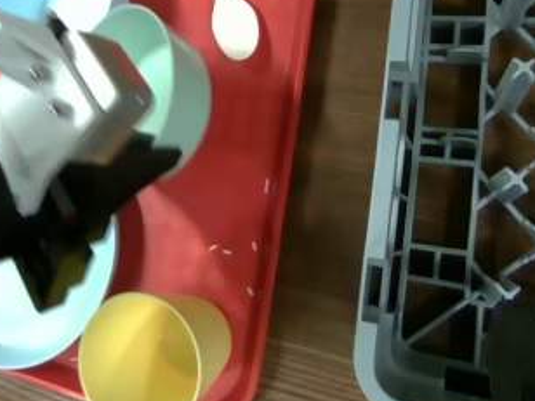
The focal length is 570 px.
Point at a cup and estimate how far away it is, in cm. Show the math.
Position in the image: (157, 339)
Edge pixels: (79, 362), (224, 362)
Size in pixels = 224 - 79 = 145 px
Physical size ≈ 8.7 cm
Distance from the camera = focal length · physical size / size in pixels = 570 · 8.7 / 145 = 34.2 cm
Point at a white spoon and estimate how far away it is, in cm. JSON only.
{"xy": [233, 13], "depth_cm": 41.4}
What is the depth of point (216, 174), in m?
0.40
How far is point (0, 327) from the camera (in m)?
0.44
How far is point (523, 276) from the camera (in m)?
0.32
